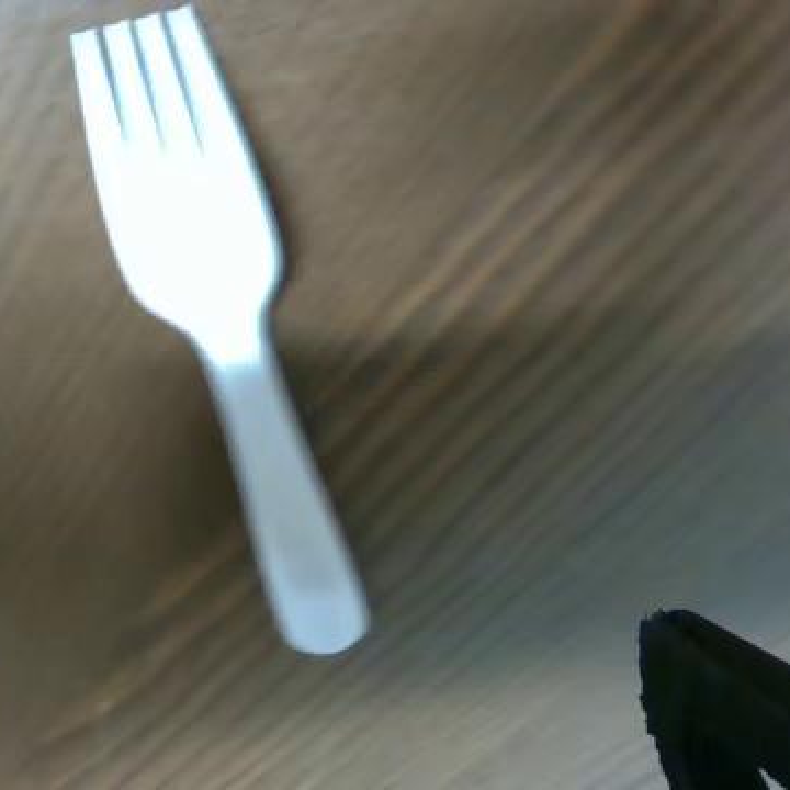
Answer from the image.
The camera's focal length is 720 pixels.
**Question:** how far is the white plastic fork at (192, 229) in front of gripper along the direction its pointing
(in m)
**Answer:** Around 0.060 m

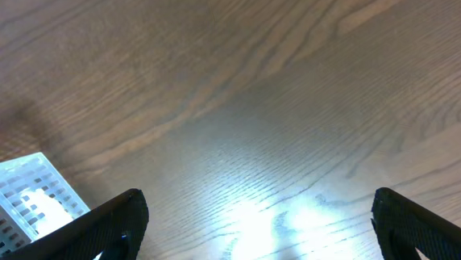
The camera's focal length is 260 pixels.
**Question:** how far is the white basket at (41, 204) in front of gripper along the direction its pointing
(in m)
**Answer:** Around 0.173 m

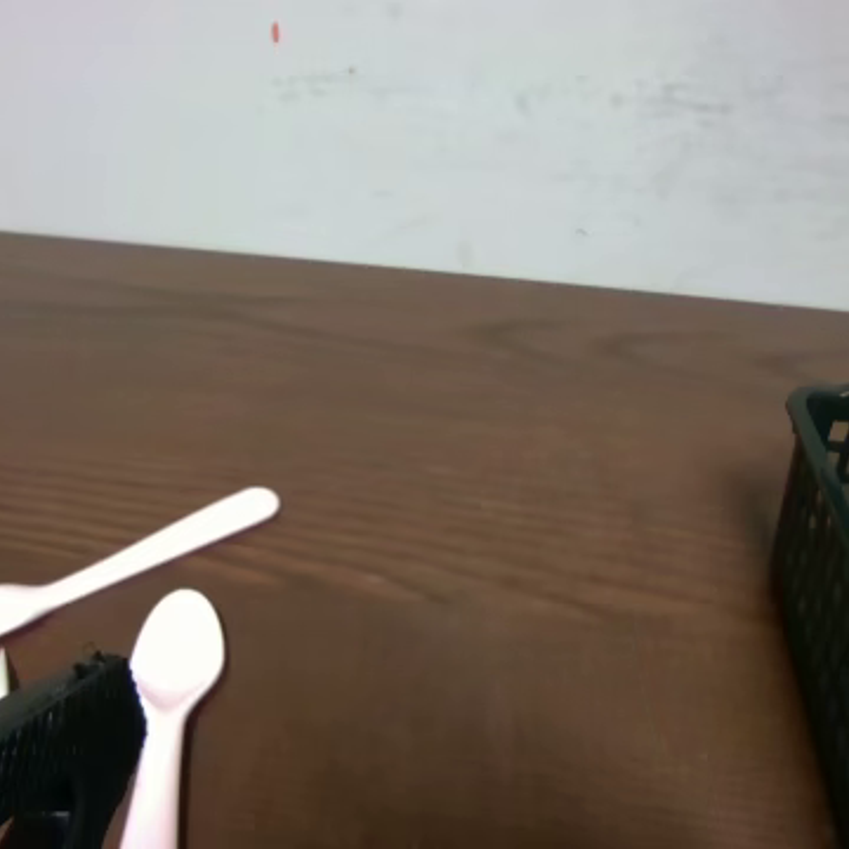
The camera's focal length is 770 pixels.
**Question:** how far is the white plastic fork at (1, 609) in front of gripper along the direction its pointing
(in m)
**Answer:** Around 0.168 m

